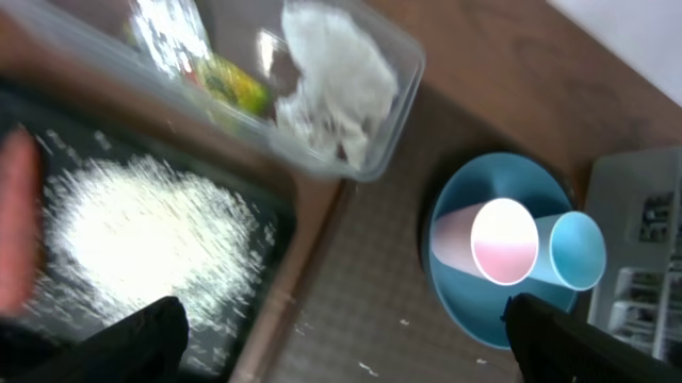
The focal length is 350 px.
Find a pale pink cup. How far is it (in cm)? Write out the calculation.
Position in the image: (470, 245)
Edge pixels: (473, 275), (501, 198)
Apparent span = √((501 - 473)² + (275 - 198)²) = 82 px
Physical span ≈ 7.3 cm
Depth = focal length × physical span / apparent span = 350 × 7.3 / 82 = 31.2 cm
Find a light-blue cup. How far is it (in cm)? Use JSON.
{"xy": [571, 255], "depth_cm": 35.9}
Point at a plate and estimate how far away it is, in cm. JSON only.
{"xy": [501, 175], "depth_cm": 39.5}
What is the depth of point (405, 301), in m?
0.362
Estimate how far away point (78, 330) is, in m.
0.268
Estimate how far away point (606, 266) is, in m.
0.411
